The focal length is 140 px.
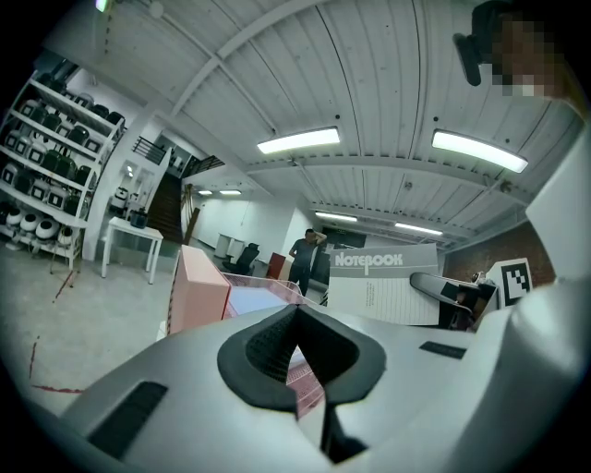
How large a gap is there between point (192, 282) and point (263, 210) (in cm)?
422.7

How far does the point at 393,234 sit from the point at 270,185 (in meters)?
4.407

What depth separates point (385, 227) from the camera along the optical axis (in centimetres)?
397.8

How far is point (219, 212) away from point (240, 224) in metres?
1.431

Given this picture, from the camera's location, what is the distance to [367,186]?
2.631m

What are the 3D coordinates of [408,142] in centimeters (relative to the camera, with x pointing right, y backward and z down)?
(147.2, -133.2, -123.3)

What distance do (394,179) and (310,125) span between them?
68.29 inches

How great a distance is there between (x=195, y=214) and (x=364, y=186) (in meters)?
4.810

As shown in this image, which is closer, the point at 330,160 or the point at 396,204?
the point at 330,160

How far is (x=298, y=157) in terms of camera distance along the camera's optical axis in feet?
8.024

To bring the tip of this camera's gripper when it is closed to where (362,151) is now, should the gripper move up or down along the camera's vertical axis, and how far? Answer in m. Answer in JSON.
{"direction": "up", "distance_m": 1.344}

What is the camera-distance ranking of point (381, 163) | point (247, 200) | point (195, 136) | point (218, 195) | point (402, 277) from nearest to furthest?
point (402, 277) < point (381, 163) < point (195, 136) < point (247, 200) < point (218, 195)

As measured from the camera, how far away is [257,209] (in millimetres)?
4291

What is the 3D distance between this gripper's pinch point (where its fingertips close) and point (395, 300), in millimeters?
173

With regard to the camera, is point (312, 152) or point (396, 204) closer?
point (312, 152)

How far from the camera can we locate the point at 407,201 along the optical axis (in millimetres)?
2575

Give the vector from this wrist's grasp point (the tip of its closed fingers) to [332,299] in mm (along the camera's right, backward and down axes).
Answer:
(57, -125, 62)

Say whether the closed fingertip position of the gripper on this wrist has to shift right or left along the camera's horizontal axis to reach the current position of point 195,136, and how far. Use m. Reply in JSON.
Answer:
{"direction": "left", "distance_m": 1.950}

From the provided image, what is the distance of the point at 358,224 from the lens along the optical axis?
438.2 centimetres

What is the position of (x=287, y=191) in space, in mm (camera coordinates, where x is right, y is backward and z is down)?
(-269, -4004, -1319)

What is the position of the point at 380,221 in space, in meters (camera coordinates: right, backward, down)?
(2.696, -4.059, -0.479)

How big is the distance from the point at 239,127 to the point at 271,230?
2617mm

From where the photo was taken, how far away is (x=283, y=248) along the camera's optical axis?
144.91 inches

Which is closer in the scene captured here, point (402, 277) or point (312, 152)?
point (402, 277)

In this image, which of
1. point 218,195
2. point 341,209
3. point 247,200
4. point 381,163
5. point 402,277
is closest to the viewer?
point 402,277

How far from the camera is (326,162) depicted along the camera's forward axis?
2175 mm

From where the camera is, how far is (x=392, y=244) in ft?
14.068
